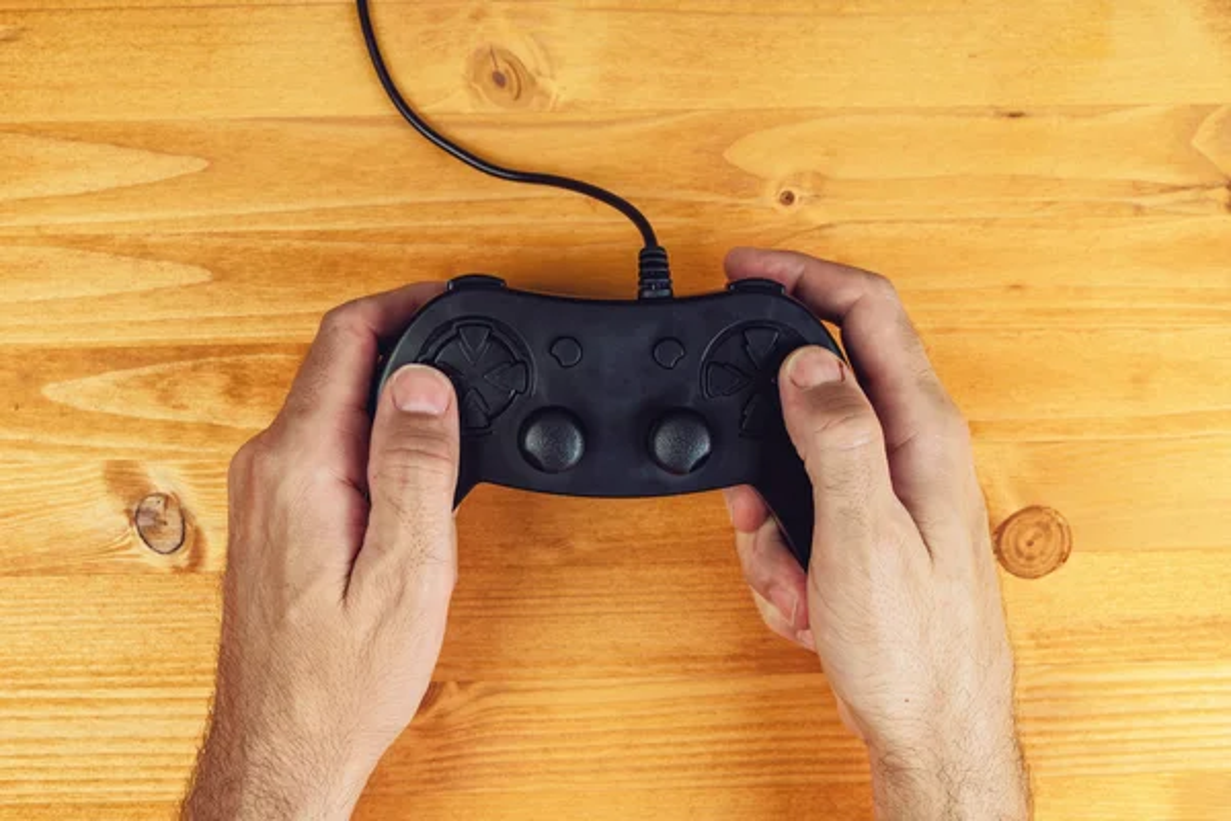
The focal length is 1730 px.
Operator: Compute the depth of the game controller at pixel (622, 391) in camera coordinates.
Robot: 55.3 centimeters
